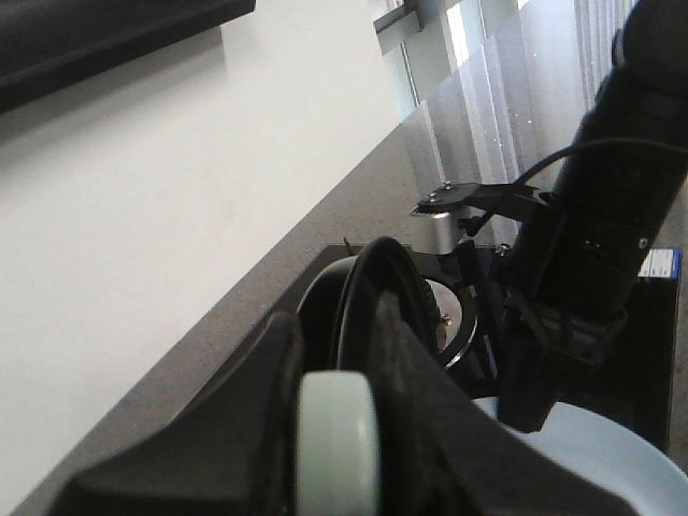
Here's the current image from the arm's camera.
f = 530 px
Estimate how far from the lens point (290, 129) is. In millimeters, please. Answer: 822 millimeters
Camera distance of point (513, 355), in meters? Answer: 0.303 meters
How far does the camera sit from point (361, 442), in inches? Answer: 3.3 inches
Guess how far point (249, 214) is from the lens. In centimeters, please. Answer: 75.3 centimeters
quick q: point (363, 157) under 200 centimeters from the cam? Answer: Yes
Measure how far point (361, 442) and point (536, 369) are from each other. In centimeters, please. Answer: 24.5 centimeters
